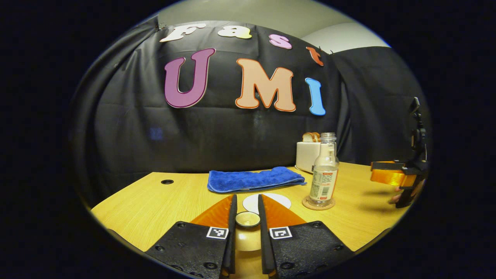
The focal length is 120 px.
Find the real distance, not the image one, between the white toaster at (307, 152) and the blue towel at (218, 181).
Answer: I'd say 0.412m.
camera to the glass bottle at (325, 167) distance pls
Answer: It's about 0.214m away.
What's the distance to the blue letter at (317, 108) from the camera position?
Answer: It's 0.650m away.
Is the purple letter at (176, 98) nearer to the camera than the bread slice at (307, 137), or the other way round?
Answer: I'd say the purple letter.
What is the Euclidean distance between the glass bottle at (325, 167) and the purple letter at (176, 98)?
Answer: 0.594m or so.
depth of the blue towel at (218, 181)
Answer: Somewhere near 0.351m.
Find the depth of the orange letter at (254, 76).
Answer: Looks like 0.505m.
